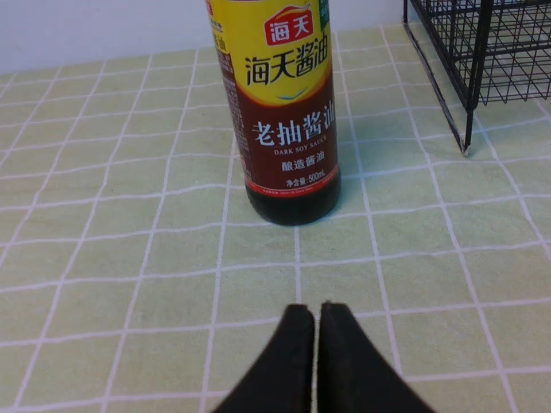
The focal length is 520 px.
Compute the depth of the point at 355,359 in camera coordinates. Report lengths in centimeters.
Depth: 8.8cm.

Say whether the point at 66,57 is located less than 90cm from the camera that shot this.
yes

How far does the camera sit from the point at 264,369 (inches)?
Maybe 3.4in.

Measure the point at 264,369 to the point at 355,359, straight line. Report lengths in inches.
I get 0.6in.

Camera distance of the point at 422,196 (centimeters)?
That's 34.7cm.

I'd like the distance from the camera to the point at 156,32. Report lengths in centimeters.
Somewhere near 55.2cm.

